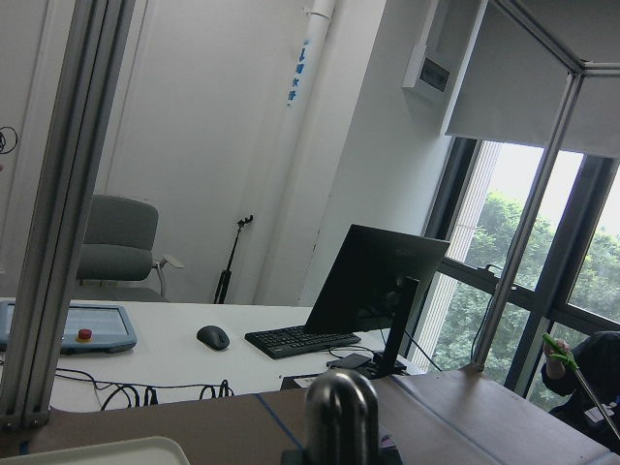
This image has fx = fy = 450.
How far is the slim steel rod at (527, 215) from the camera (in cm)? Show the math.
Actual size ≈ 96.2 cm
Edge pixels: (475, 368), (577, 74)
Size in pixels = √((577 − 475)² + (368 − 74)²) = 311 px
Depth = focal length × actual size ÷ size in pixels = 450 × 96.2 ÷ 311 = 139.2 cm
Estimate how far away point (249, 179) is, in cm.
302.0
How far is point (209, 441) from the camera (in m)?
0.782
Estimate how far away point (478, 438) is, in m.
1.042
